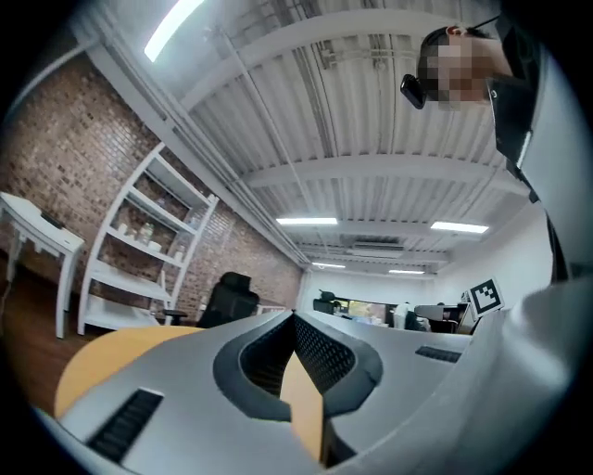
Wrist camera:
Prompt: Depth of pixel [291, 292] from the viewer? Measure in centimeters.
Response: 562.1 centimeters

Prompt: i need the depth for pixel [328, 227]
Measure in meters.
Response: 3.314 meters

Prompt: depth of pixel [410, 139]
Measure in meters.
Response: 1.226 meters

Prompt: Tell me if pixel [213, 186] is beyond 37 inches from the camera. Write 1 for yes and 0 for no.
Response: 1

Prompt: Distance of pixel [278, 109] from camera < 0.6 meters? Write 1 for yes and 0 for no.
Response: 0

